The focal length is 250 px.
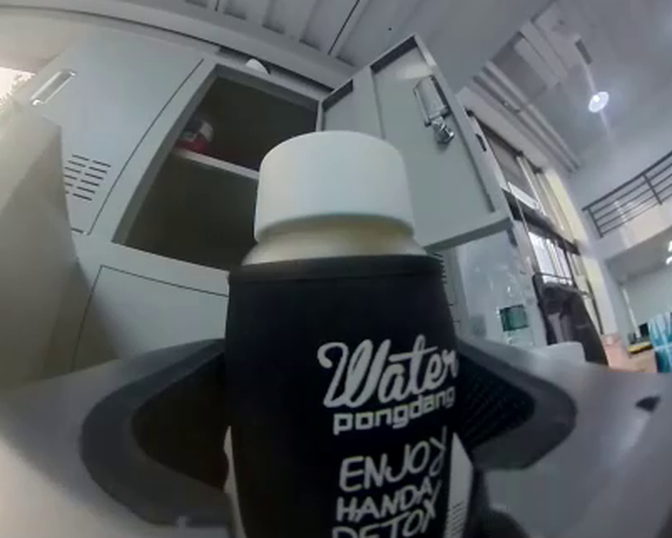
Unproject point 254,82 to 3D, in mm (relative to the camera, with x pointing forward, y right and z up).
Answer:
(430, -178, 392)

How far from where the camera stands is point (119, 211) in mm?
248

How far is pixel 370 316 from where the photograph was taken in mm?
86

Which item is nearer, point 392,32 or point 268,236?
point 268,236

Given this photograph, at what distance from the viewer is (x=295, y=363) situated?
0.086 metres

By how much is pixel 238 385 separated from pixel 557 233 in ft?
12.496

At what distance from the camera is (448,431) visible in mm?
98

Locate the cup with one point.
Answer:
(343,403)

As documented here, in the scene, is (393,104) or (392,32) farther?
(392,32)

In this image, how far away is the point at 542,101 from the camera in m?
1.968

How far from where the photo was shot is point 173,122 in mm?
309

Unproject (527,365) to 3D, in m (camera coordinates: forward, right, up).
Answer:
(0.078, 0.067, -0.037)

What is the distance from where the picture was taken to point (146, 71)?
302 mm

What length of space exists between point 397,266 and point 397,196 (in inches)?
1.28

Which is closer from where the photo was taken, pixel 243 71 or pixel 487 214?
pixel 487 214

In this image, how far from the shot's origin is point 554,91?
5.902ft

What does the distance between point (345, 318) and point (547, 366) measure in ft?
0.238

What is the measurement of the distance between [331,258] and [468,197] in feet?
0.622
